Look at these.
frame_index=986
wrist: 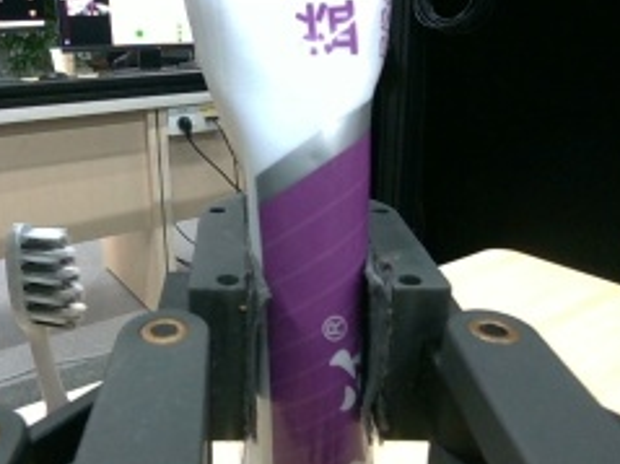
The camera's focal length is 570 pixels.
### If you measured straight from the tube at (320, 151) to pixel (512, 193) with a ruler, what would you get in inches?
50.9

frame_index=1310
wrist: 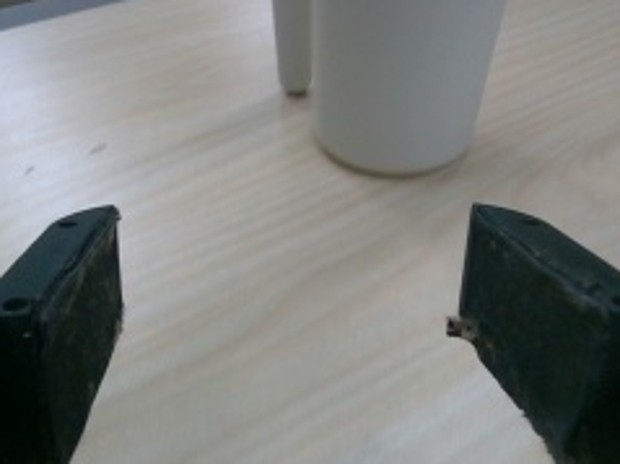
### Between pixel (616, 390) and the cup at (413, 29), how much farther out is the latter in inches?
4.7

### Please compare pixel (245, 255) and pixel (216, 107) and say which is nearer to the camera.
pixel (245, 255)

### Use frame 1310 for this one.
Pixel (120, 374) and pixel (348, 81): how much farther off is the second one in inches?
2.1

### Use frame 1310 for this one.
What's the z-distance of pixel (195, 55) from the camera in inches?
13.2

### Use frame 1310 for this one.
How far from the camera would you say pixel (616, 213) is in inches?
8.8

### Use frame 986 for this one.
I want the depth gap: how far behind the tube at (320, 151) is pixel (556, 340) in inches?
14.8

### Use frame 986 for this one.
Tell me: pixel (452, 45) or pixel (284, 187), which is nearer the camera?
pixel (284, 187)

